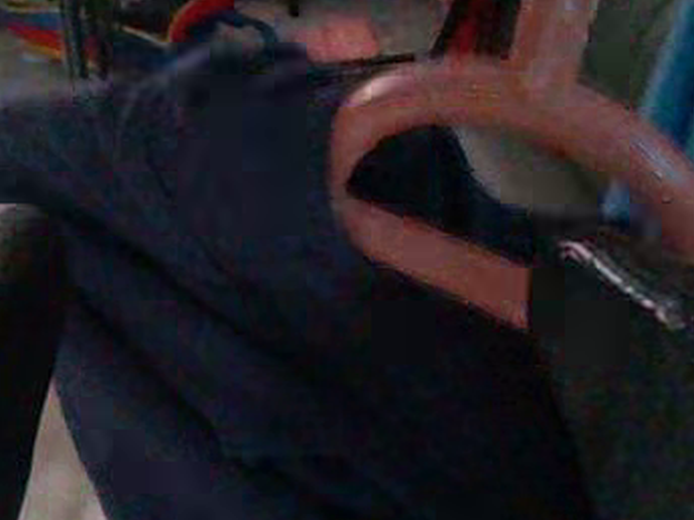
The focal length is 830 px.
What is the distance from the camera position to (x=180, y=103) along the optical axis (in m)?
0.127

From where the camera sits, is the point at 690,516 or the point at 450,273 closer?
the point at 690,516

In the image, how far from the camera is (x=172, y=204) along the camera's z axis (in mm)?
132

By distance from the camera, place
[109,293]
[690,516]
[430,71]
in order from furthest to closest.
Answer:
[109,293]
[430,71]
[690,516]

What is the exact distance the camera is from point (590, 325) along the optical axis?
0.090 meters

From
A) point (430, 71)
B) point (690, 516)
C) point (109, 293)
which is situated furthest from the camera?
point (109, 293)

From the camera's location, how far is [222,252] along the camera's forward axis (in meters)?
0.131

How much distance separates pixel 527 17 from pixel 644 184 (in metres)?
0.025

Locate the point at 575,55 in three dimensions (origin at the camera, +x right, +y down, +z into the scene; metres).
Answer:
(0.027, -0.025, 0.103)

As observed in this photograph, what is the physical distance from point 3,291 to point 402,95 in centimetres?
5.8

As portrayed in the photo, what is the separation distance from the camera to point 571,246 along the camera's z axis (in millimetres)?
97

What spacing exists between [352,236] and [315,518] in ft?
0.166

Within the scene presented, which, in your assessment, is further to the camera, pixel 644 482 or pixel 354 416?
pixel 354 416

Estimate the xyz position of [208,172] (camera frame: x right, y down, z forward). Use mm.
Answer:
(-21, -14, 127)

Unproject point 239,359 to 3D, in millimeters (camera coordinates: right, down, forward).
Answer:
(-18, 17, 138)

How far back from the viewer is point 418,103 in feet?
0.361

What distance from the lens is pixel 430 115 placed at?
0.362ft

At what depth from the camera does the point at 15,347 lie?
78mm

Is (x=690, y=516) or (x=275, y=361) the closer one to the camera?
(x=690, y=516)

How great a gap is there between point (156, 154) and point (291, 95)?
2.6 cm

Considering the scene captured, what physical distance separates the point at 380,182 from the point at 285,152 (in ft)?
0.051

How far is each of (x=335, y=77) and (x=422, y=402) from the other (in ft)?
0.166

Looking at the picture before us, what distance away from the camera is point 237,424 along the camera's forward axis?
0.140 m
